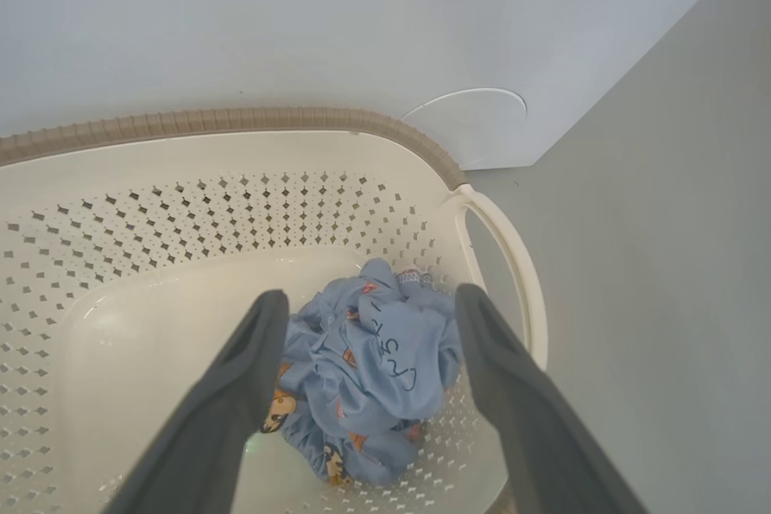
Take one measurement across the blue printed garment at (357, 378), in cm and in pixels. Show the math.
Physical size ≈ 14.4 cm
Endpoints: (311, 466), (414, 271)
Apparent size = √((414 − 311)² + (466 − 271)²) = 221 px
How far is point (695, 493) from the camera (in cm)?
33.7
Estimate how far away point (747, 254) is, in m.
0.44
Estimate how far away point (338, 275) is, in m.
0.34
